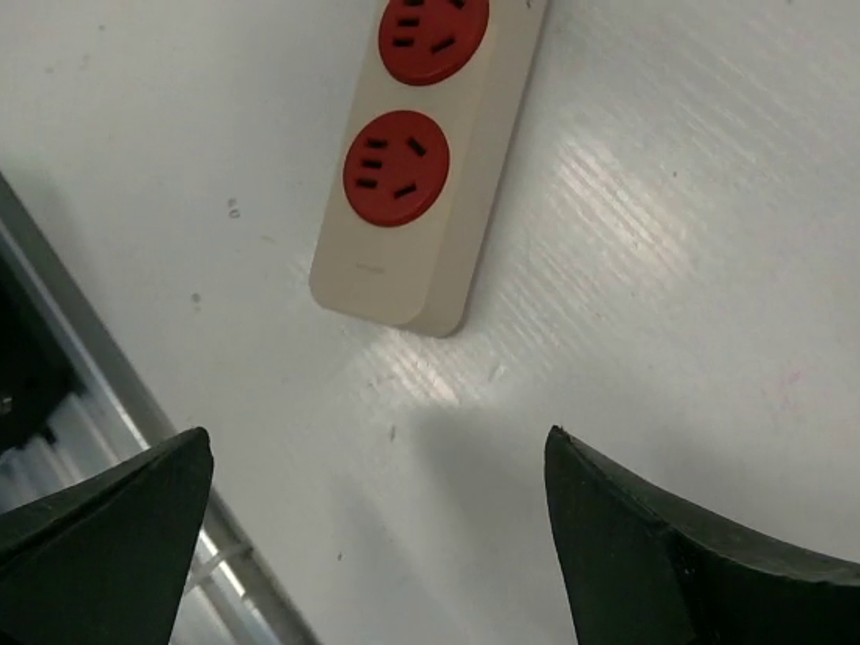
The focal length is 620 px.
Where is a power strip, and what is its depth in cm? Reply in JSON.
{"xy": [447, 63], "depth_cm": 18.4}
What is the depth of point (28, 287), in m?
0.292
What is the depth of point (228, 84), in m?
0.254
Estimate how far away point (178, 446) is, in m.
0.132
